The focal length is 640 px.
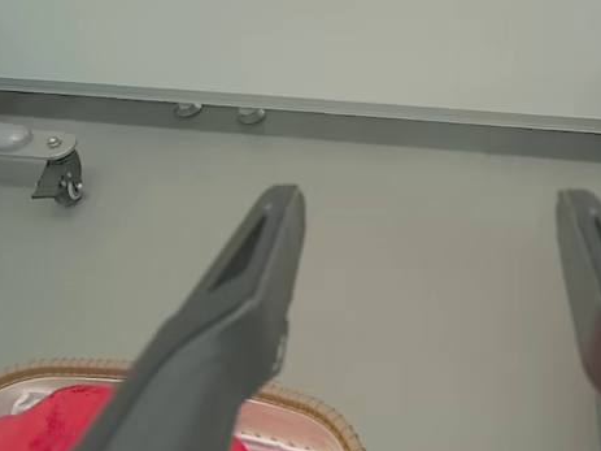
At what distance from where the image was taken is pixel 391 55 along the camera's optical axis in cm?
71.1

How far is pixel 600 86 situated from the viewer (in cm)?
66.0

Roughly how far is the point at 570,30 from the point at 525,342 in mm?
326

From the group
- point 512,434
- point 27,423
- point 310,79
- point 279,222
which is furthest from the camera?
point 310,79

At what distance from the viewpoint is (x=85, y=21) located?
0.801m

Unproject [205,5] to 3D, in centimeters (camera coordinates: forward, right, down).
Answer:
(73.4, -10.9, -25.3)

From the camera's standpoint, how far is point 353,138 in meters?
0.847

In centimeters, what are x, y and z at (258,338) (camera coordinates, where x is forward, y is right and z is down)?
(8.9, -0.5, 1.5)

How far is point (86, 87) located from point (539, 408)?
684mm

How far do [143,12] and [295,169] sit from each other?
26.0 cm

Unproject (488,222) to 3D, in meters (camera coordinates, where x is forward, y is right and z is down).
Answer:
(0.706, 0.213, -0.001)

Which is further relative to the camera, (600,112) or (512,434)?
(600,112)

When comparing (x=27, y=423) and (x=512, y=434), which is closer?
(x=27, y=423)

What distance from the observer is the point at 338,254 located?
70.9cm

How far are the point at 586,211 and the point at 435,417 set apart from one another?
1.645 feet

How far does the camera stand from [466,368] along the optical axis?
1.932 feet

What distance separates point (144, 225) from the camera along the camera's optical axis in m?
0.789

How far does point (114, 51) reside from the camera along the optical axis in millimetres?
822

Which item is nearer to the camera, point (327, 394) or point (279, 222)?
point (279, 222)

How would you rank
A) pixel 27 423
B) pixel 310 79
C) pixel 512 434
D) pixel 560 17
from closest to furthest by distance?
pixel 27 423 < pixel 512 434 < pixel 560 17 < pixel 310 79

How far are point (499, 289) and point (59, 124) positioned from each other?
0.666 metres

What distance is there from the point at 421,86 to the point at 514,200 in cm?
17.5

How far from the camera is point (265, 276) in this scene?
0.299ft
